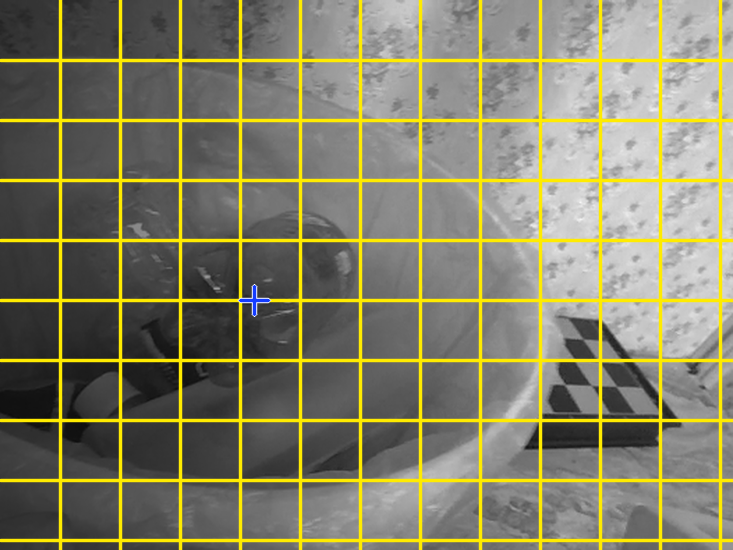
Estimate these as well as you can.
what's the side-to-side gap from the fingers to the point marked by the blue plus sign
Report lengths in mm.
left 35
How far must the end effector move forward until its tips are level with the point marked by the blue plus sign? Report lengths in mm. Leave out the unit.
125
